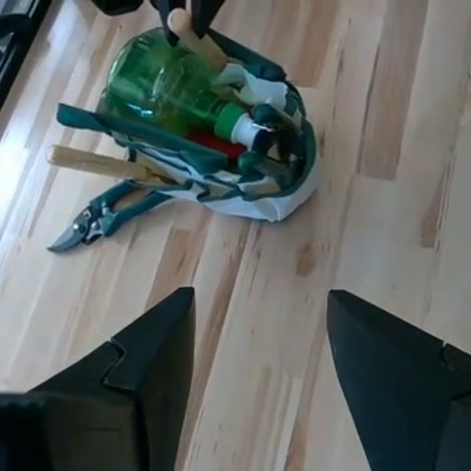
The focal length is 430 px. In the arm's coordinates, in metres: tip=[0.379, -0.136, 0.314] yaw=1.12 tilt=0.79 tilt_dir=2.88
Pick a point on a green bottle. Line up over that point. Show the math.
Green bottle: at (161, 93)
Going straight down, the gripper lands at: (299, 397)
Error right in the picture ≈ -0.088 m
Error up in the picture ≈ 0.223 m
Picture right, in the arm's axes = (cos(yaw), sin(yaw)) = (cos(1.12), sin(1.12)) = (0.436, 0.900)
Picture up, in the arm's axes = (-sin(yaw), cos(yaw)) = (-0.900, 0.436)
Move = error right × picture right + error up × picture up = -0.088 × (0.436, 0.900) + 0.223 × (-0.900, 0.436) = (-0.239, 0.018) m
Goal = tip + move = (0.379, -0.136) + (-0.239, 0.018) = (0.140, -0.118) m
Distance to move = √((-0.239)² + 0.018²) = 0.240 m
Lined up to begin with (within 0.02 m)? 0.240 ≥ 0.02, so no
